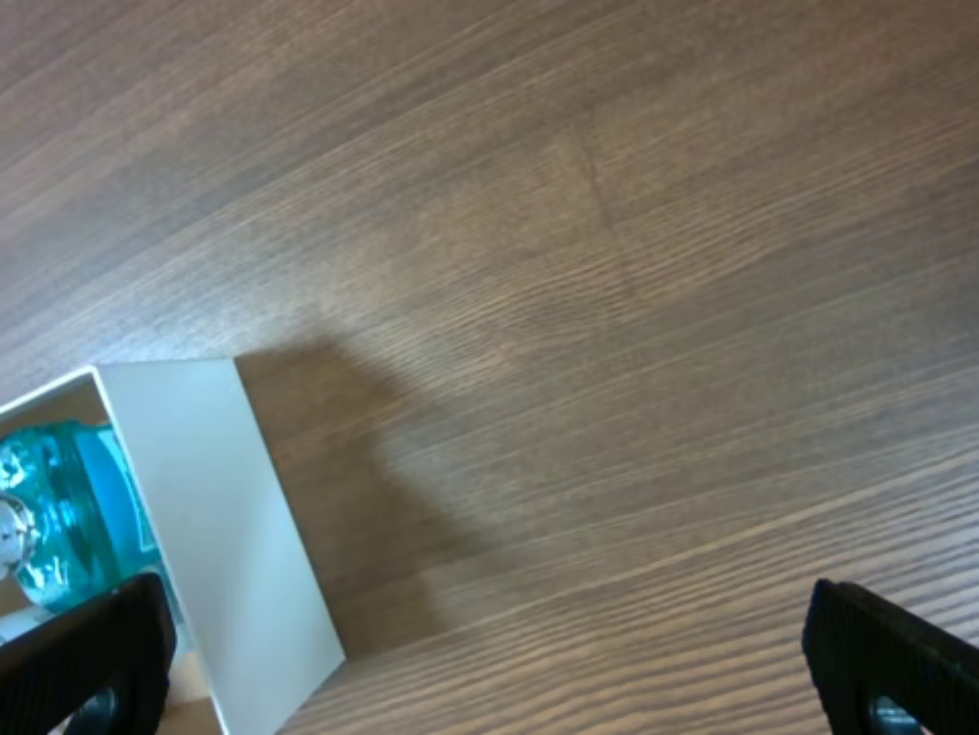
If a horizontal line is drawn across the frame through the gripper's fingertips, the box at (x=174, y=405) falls above it.
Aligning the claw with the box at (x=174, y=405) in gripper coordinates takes 16.3 cm left and 8.0 cm down.
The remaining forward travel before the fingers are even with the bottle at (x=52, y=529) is 13.1 cm.
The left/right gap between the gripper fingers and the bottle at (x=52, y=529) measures 17.6 cm left.
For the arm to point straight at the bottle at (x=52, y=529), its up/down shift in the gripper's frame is 9.2 cm down.
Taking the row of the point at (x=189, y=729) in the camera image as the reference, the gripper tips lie above it.
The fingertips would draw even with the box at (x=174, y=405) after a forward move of 21.0 cm.
